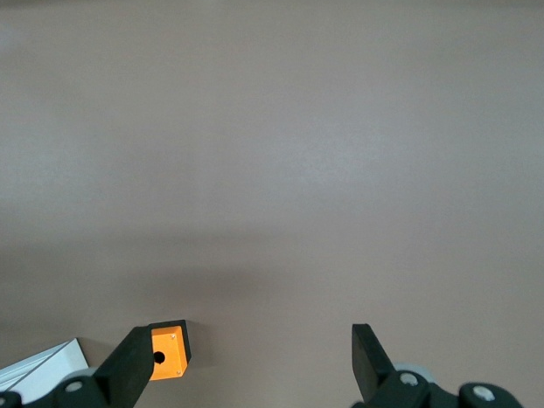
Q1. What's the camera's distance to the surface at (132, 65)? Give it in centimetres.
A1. 61.2

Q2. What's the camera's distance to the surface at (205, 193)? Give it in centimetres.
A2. 62.2

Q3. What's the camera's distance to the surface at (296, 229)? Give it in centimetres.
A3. 62.2

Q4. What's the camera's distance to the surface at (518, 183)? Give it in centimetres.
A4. 60.7

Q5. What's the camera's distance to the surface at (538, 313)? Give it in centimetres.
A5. 62.0

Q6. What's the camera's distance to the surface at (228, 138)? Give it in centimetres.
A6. 61.5

